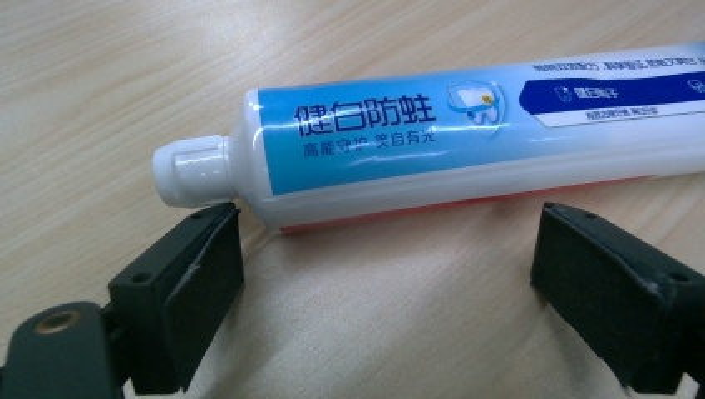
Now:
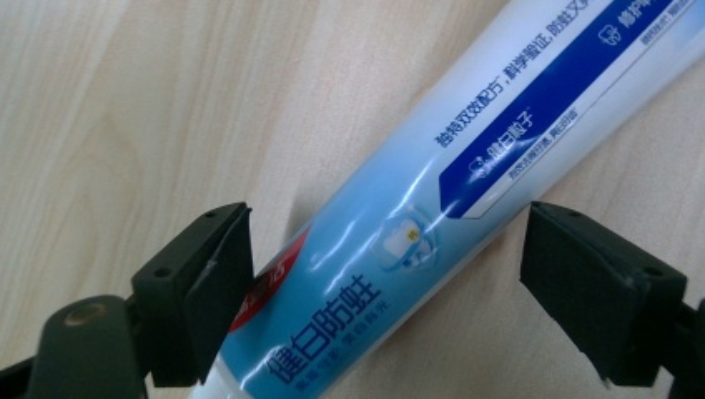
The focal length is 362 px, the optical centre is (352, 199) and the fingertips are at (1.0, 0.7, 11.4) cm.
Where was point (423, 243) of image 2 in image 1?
[492, 110]
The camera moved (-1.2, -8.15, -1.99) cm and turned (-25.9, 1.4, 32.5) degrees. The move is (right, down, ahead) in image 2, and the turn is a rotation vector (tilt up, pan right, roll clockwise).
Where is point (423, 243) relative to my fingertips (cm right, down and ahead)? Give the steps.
Match in image 1: (492, 110)
Lens distortion: small
Corrected for the turn = (492, 110) rotated by (25.9, -1.4, -32.5) degrees = (379, -179)
Shift in y = -179 - 243 = -422 px
Pixels from centre = -179 - 199 = -378 px
Depth = (focal length × move down - pixels from centre × move ahead) / shift = (362 × (-8.15) - (-378) × (-1.99)) / (-422) = (-2950.3 - 752.22) / (-422) = -3702.52 / (-422) = 8.8 cm
Right of the camera = (x - centre x) × depth / focal length = (423 - 352) × 8.8 / 362 = 1.7 cm
Down from the camera = (y - centre y) × depth / focal length = (243 - 199) × 8.8 / 362 = 1.1 cm
From the fingertips = (right, down, depth) - fingertips = (1.7, 1.1, 8.8) - (1.0, 0.7, 11.4) = (0.7, 0.4, -2.6) cm
If I closed now, would that point be between the fingertips? maybe
